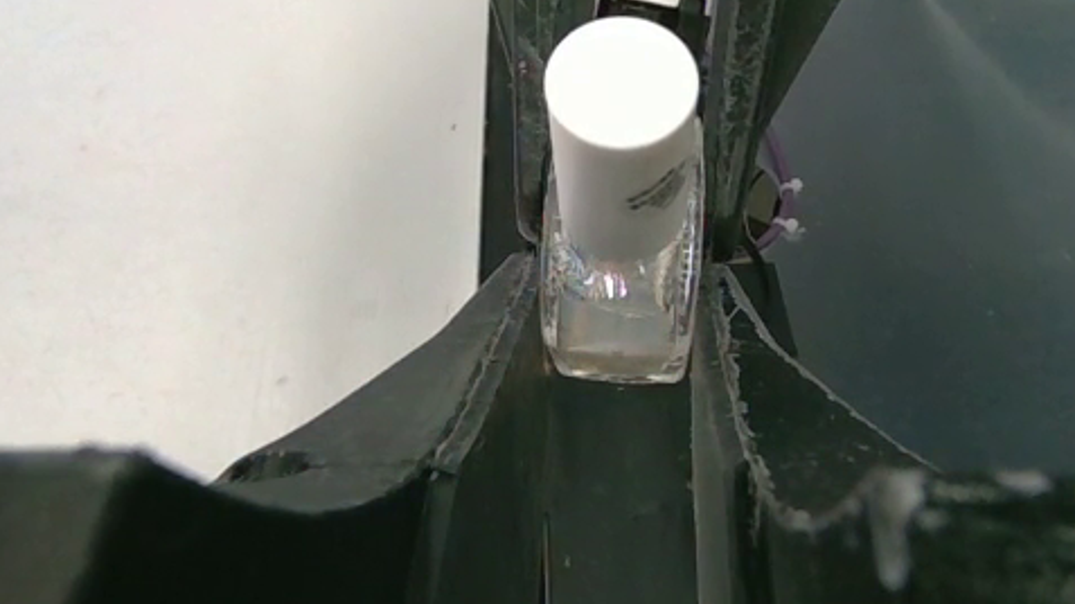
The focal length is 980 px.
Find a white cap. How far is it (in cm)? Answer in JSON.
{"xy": [618, 75], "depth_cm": 9.5}
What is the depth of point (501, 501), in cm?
10.0
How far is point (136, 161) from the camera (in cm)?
55.9
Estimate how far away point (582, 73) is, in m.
0.10
